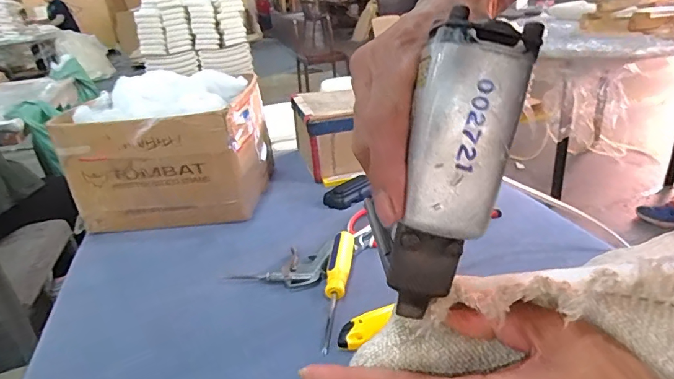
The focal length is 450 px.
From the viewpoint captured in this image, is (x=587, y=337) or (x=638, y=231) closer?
(x=587, y=337)

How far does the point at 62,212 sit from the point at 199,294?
1.21 metres

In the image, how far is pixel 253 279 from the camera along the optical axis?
0.61m

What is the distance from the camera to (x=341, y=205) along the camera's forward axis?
0.79 meters

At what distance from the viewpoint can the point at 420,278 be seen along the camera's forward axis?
0.21 m

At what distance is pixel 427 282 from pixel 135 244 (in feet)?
2.10

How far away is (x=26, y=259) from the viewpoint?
51.80 inches

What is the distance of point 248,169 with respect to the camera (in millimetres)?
768

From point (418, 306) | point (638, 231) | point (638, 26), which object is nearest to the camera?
point (418, 306)

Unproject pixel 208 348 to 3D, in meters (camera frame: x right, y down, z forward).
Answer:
(-0.150, 0.185, 0.526)

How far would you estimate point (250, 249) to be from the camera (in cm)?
69.5

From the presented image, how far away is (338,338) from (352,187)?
0.35 m

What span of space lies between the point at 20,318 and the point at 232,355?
1025 mm

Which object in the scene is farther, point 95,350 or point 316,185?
point 316,185

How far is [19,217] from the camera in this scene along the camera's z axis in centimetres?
144.9

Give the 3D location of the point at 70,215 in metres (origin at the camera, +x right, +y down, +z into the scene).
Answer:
(-0.932, 0.092, 1.580)

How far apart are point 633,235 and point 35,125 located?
2.59m

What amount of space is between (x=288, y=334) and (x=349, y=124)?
17.13 inches

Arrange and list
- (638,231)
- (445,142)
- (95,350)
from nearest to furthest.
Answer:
(445,142)
(95,350)
(638,231)

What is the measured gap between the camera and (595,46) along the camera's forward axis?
185.7cm

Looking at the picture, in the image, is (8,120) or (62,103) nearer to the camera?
(8,120)

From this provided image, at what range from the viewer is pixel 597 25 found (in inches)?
76.43

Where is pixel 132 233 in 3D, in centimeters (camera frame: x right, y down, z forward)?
(-34.3, 7.4, 75.8)
